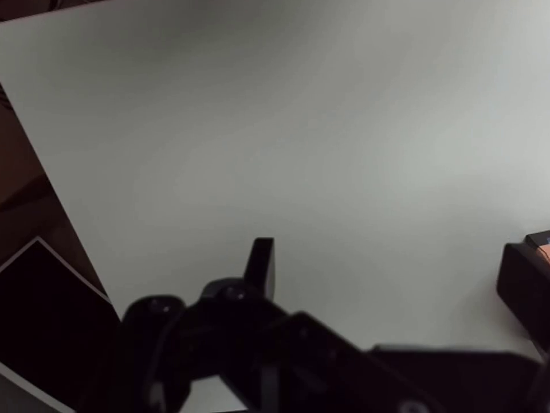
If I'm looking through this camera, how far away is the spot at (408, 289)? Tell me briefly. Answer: In this image, the depth of the spot at (408, 289) is roughly 28.4 in.
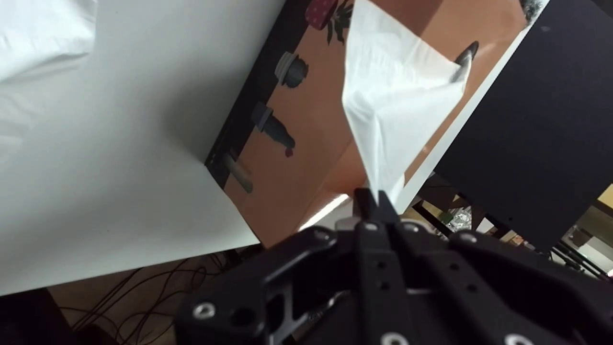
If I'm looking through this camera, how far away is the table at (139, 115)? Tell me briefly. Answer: In this image, the depth of the table at (139, 115) is roughly 10.1 in.
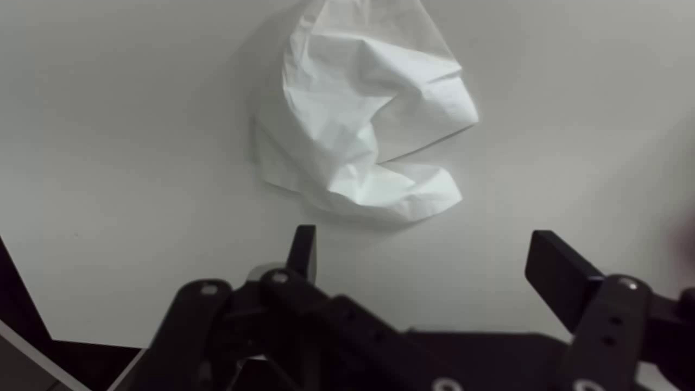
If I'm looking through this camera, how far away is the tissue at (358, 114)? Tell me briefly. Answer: In this image, the depth of the tissue at (358, 114) is roughly 12.8 in.
